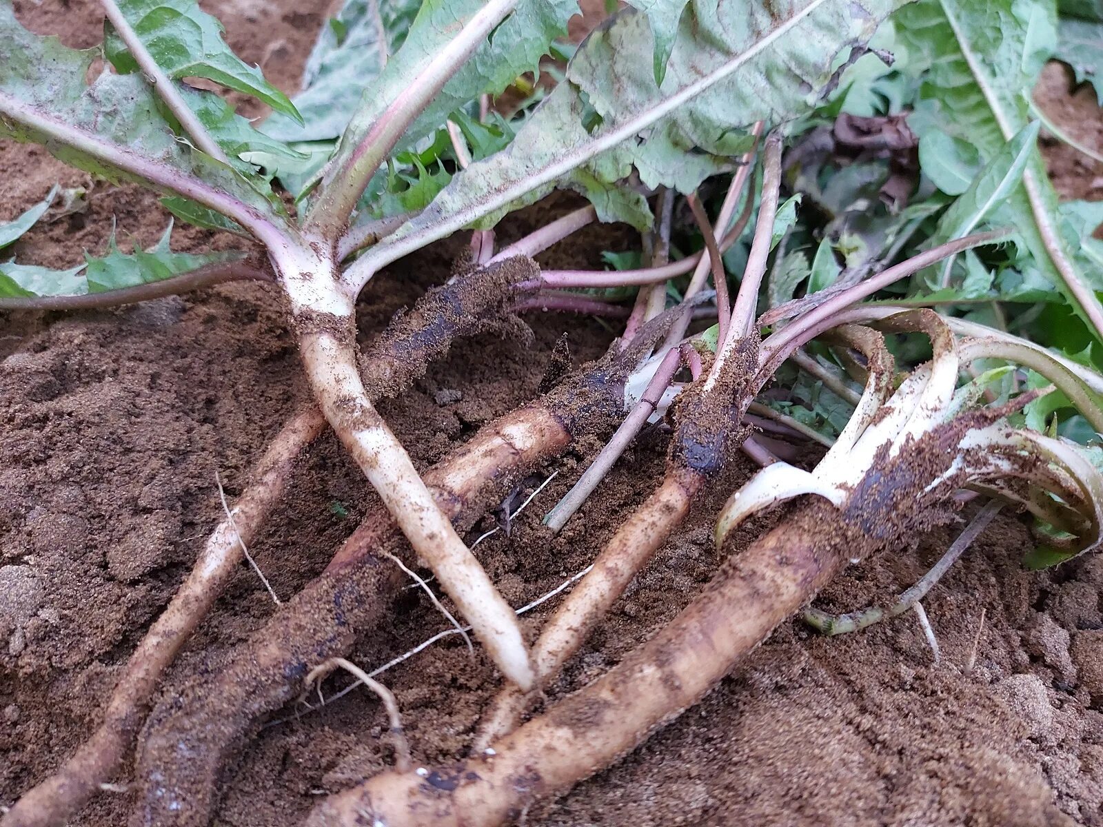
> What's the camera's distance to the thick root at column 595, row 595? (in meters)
about 0.170 meters
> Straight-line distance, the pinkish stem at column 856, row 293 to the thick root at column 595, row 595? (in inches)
about 3.6 inches
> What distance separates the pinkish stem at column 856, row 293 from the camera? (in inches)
about 7.9 inches
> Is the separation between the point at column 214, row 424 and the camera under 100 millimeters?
no
